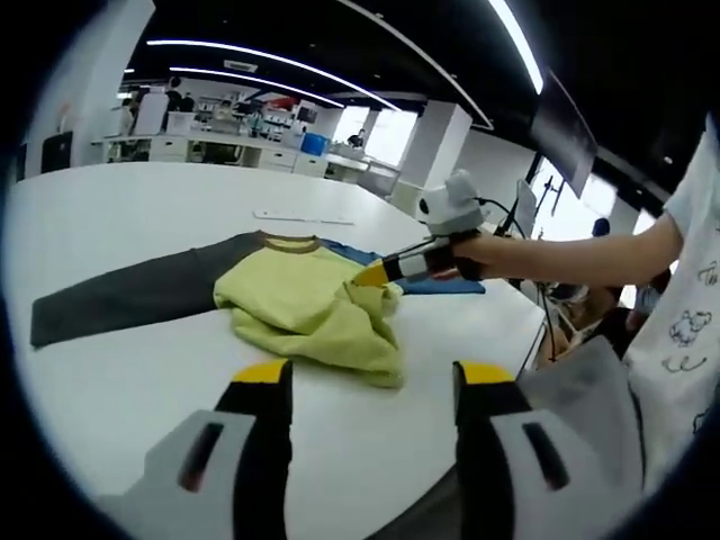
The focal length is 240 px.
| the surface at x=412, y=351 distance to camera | 0.31 m |
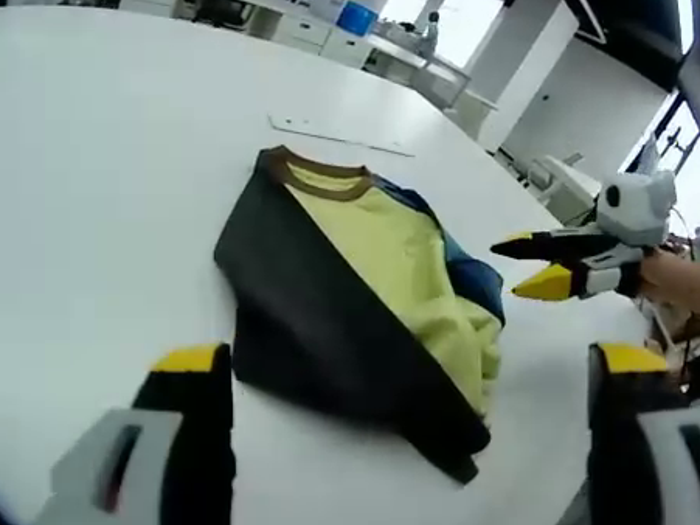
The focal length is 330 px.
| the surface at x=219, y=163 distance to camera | 0.33 m |
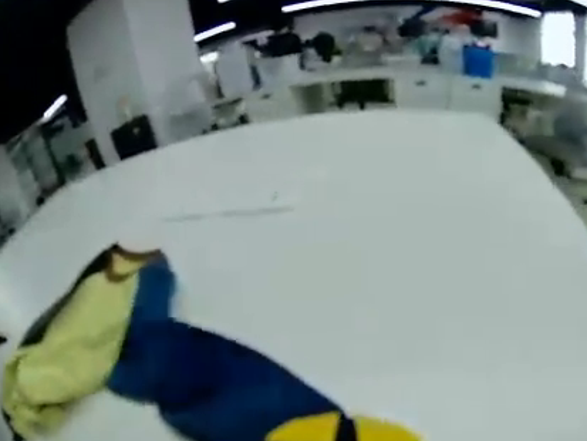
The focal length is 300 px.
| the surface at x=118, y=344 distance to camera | 0.28 m |
